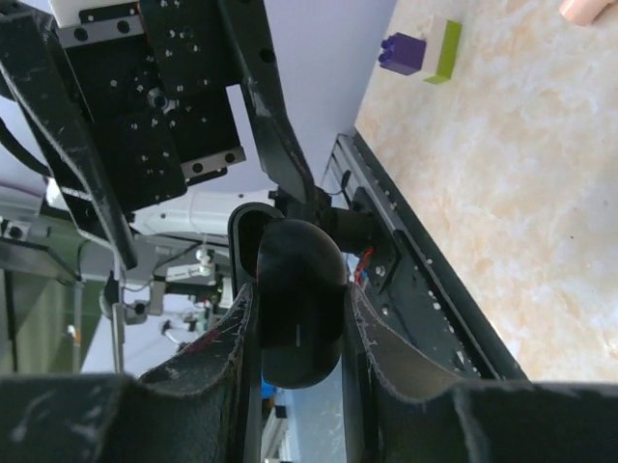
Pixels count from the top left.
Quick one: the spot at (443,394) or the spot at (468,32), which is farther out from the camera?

spot at (468,32)

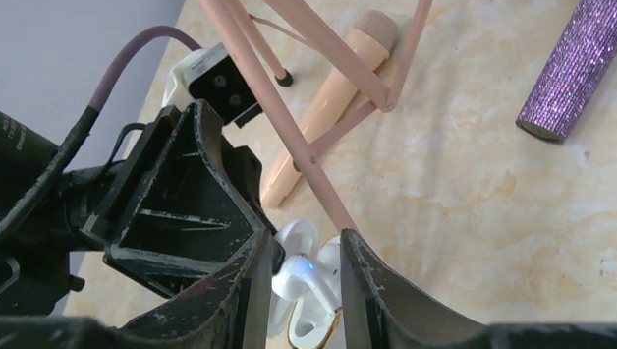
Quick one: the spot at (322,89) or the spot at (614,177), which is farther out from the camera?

spot at (322,89)

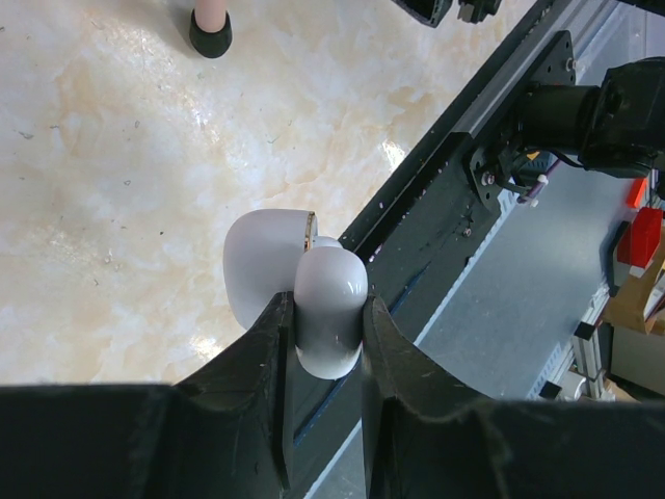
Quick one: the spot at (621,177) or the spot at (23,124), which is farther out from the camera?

spot at (621,177)

